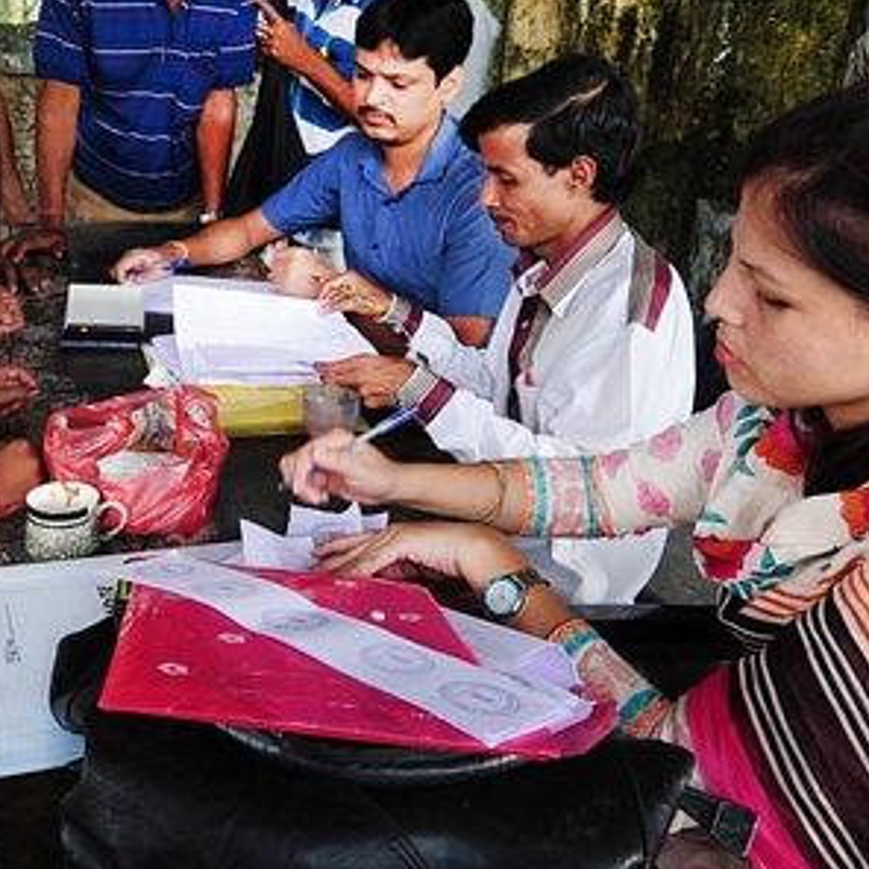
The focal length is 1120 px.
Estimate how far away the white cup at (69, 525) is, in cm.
132.0
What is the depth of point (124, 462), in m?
1.479
